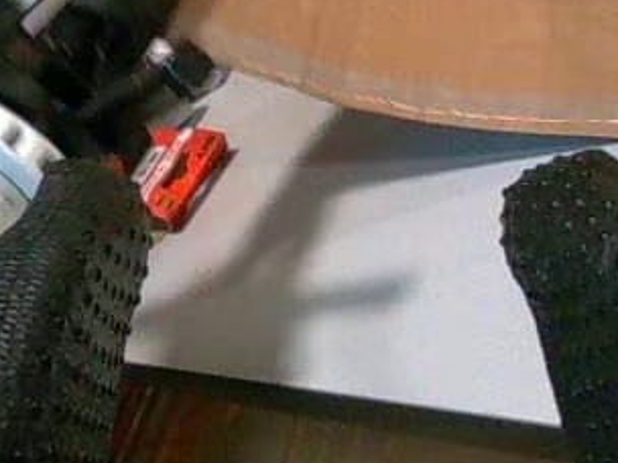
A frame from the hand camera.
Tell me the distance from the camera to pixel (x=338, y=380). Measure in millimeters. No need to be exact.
232

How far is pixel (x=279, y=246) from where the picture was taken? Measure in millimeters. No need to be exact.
289

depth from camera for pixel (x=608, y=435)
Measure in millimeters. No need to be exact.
79

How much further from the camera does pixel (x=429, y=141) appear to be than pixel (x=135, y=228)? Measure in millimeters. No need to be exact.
181

